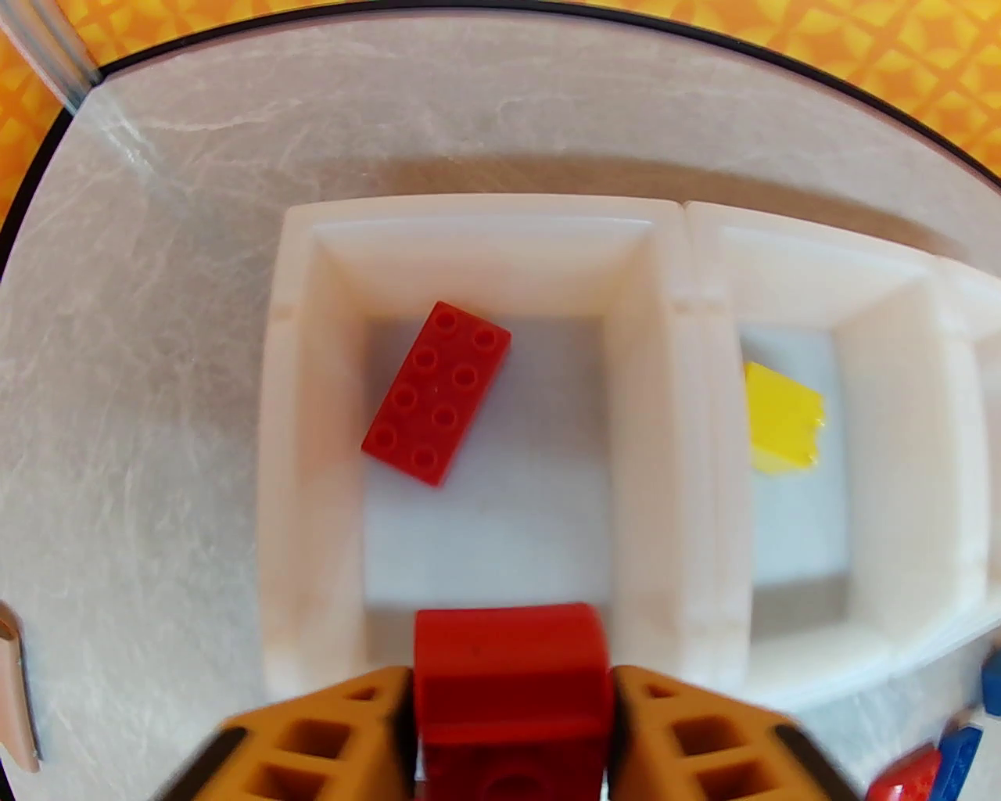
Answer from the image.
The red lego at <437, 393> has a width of 3.2 centimeters.
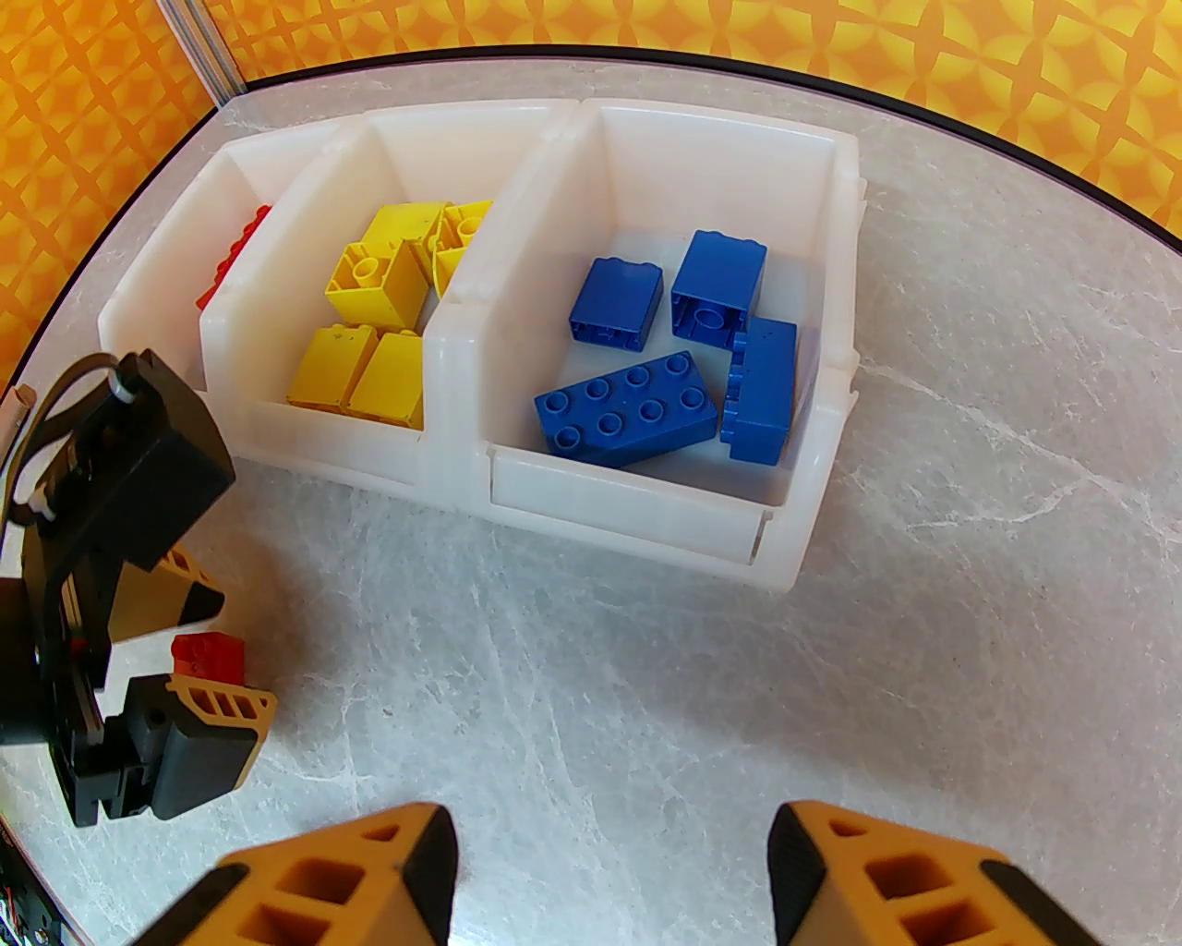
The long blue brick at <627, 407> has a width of 3.6 centimeters.
